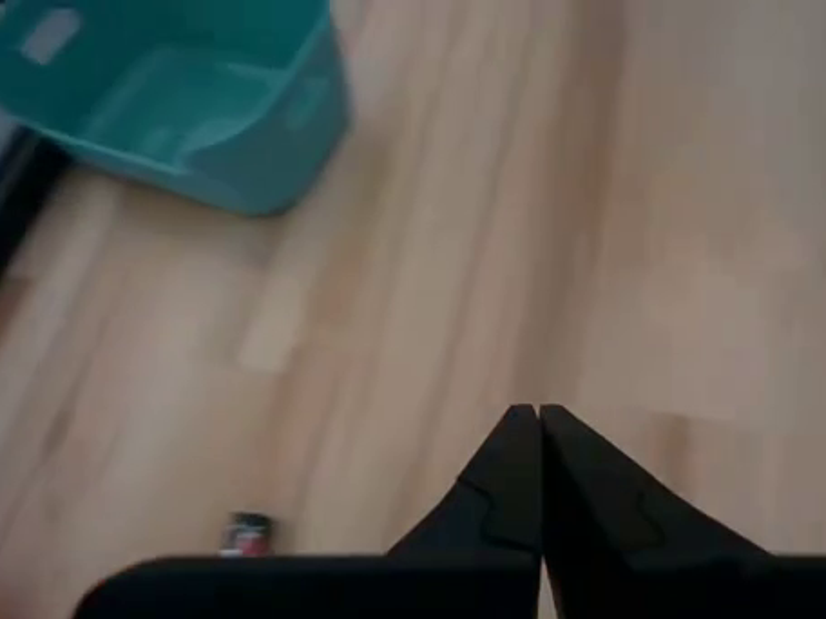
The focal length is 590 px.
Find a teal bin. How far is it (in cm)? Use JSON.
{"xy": [187, 91], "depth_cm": 30.5}
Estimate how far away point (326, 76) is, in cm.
25.5
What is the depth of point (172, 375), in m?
0.242
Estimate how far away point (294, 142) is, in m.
0.245
